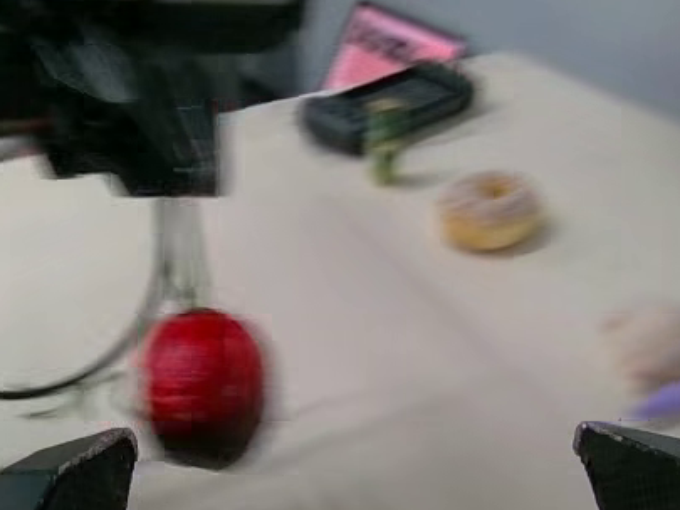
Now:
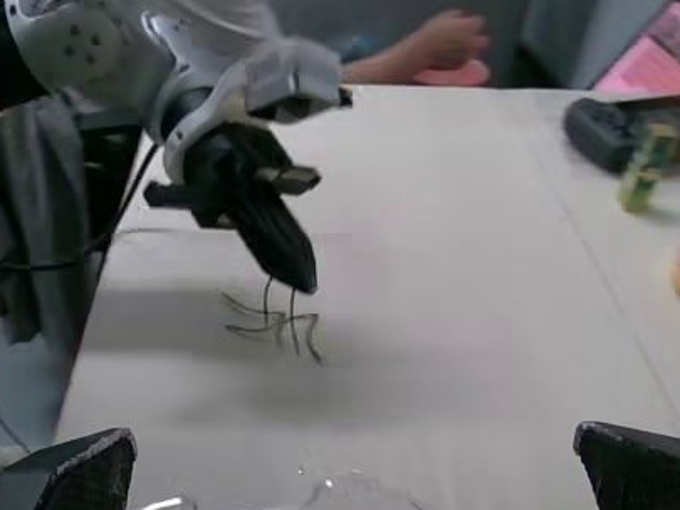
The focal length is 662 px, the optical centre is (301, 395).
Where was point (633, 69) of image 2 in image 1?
[345, 70]
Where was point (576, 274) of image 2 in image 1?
[357, 253]
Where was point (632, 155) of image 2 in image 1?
[364, 135]
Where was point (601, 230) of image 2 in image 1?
[365, 208]
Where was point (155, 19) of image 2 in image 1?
moved
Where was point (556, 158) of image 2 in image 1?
[302, 157]
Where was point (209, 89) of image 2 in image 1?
moved
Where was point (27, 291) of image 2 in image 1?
out of view
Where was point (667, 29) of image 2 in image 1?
[362, 31]
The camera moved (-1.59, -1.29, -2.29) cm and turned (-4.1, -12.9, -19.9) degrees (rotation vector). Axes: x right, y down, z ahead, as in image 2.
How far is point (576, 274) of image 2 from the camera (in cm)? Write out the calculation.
Same point in image 1: (357, 253)
Lens distortion: small
Without the rotation = (357, 253) rotated by (4.1, 12.9, 19.9) degrees = (570, 251)
Parallax in y = 251 - 274 = -23 px
Pixels from centre = 251 - 395 = -144 px
Depth = (focal length * move down - pixels from centre * move ahead) / parallax = (662 * (-1.29) - (-144) * (-2.29)) / (-23) = (-853.98 - 329.76) / (-23) = -1183.74 / (-23) = 51.5 cm
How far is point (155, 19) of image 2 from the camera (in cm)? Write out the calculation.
Same point in image 1: it moved, so can't triangulate
Estimated depth ≈ 38.4 cm
